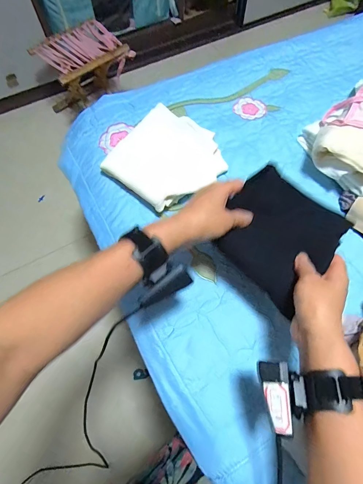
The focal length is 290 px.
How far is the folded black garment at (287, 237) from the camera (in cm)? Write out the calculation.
Edges: (227, 200), (324, 272)
Real span ≈ 17.0 cm
Apparent span = √((324 − 227)² + (272 − 200)²) = 121 px
Depth = focal length × real span ÷ apparent span = 290 × 17.0 ÷ 121 = 40.7 cm
